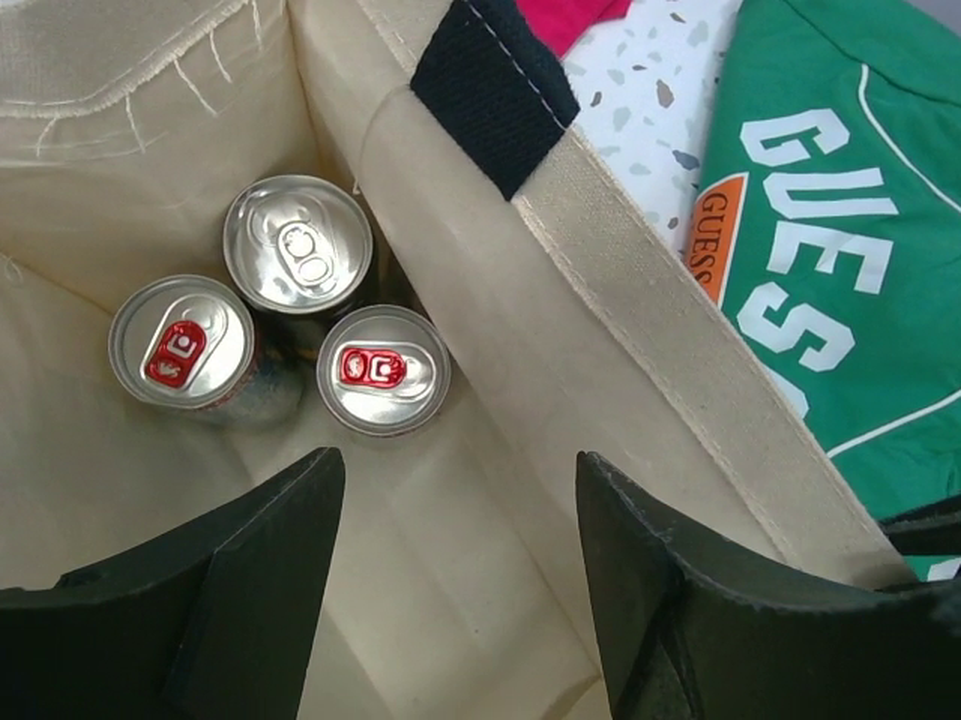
Tell me the distance from the viewpoint to the navy strap at (x=496, y=83). No need to be exact.
approx. 13 cm

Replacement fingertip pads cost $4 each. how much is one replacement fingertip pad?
$4 each

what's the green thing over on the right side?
It's a green piece of fabric, likely a garment, with big white GUESS lettering.

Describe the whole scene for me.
A wrist camera looks down into a beige fabric-lined bin with three drink cans grouped toward the upper left, two of them with red pull tabs. Black gripper fingers come in from the bottom. Outside the bin on the right there's green fabric with white lettering on a speckled white surface, plus a bit of pink fabric at the top.

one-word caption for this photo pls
Cans

